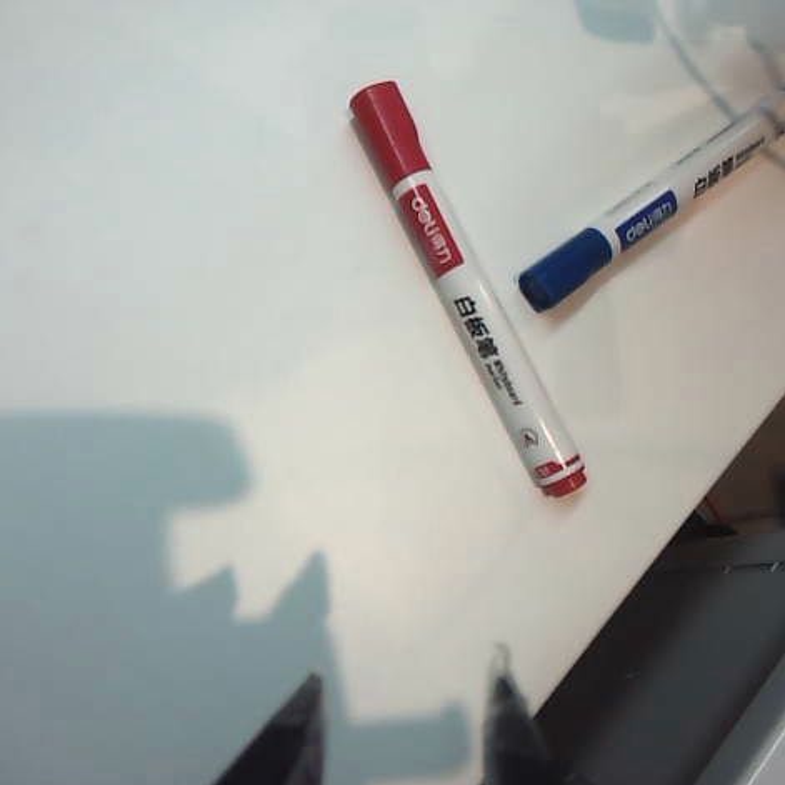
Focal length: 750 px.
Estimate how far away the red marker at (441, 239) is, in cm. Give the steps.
Real size: about 14.3 cm
Endpoints: (367, 87), (566, 494)
Size in pixels = sqrt((566 - 367)^2 + (494 - 87)^2) = 453 px
Distance = focal length * real size / size in pixels = 750 * 14.3 / 453 = 23.7 cm
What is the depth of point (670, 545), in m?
0.783
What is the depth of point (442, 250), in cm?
24.0
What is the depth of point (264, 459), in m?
0.225
